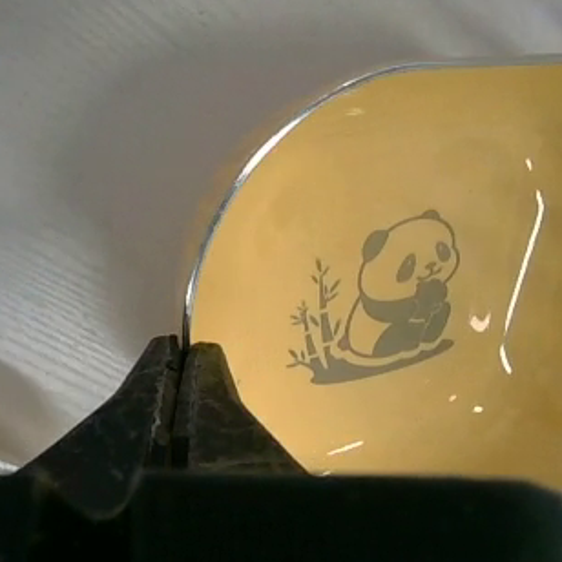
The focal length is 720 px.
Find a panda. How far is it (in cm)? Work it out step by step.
Location: (400, 314)
Edge pixels: (387, 361), (421, 214)
Size in the image = sqrt((421 - 387)^2 + (361 - 214)^2) = 151 px
Physical size: about 4.4 cm
Depth = focal length * physical size / size in the image = 720 * 4.4 / 151 = 21.0 cm
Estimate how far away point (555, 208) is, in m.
0.202
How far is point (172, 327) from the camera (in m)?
0.222
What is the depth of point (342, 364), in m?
0.203
